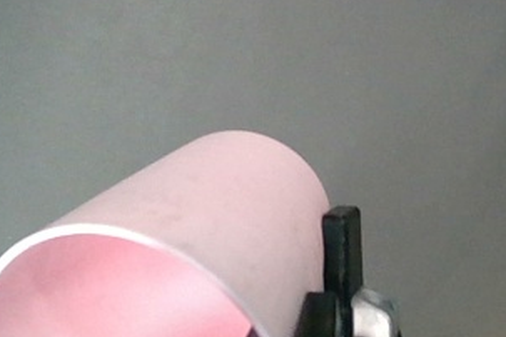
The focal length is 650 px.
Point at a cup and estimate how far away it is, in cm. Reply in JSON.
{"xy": [149, 276], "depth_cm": 19.9}
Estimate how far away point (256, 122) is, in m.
0.60
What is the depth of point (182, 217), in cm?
13.5
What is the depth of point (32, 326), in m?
0.16
